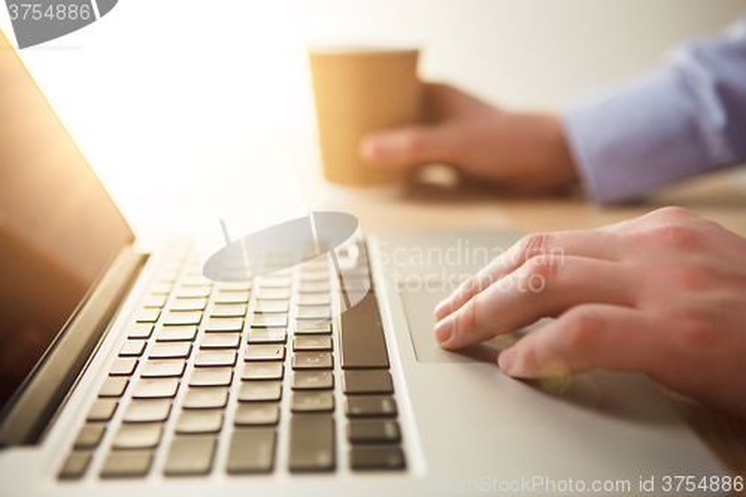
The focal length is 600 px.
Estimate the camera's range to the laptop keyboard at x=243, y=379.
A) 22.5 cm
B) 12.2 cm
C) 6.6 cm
A) 22.5 cm
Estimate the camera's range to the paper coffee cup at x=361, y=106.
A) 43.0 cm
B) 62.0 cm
A) 43.0 cm
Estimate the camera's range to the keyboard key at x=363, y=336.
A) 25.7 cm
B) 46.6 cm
A) 25.7 cm
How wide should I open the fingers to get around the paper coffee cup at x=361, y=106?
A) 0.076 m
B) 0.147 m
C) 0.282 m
A) 0.076 m
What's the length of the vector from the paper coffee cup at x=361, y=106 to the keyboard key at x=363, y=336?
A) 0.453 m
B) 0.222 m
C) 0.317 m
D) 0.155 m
B) 0.222 m
